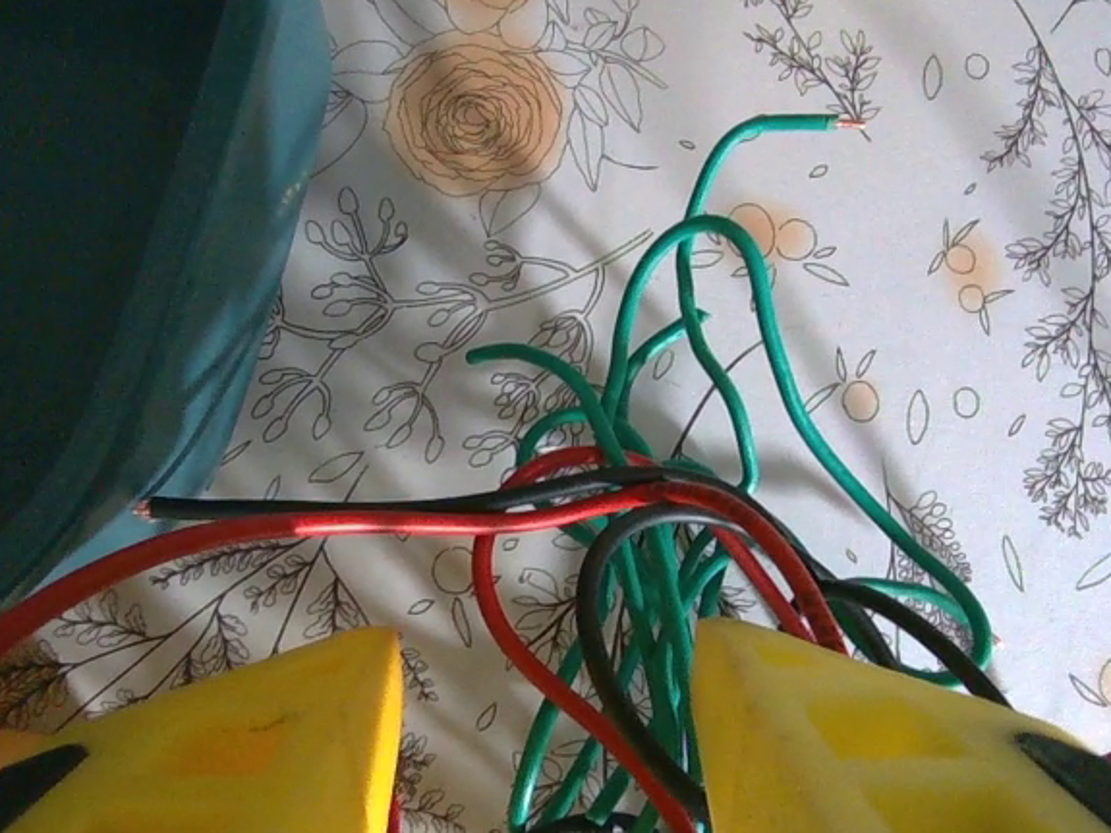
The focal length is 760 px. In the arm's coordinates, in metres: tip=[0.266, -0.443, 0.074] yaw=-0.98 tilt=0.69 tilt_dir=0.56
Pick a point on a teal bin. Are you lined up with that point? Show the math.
Teal bin: pixel (122, 76)
Spot straight below the gripper: (541, 630)
Gap right in the image ~ -0.088 m
Gap up in the image ~ 0.115 m
Image right, in the arm's axes = (cos(yaw), sin(yaw)) = (cos(-0.98), sin(-0.98)) = (0.557, -0.830)
Image up, in the arm's axes = (-sin(yaw), cos(yaw)) = (0.830, 0.557)
Move = gap right * image right + gap up * image up = -0.088 * (0.557, -0.830) + 0.115 * (0.830, 0.557) = (0.046, 0.137) m
Goal = tip + move = (0.266, -0.443) + (0.046, 0.137) = (0.312, -0.306) m
Distance to move = sqrt(0.046**2 + 0.137**2) = 0.145 m
Lined up (within 0.02 m)? 0.145 >= 0.02, so no
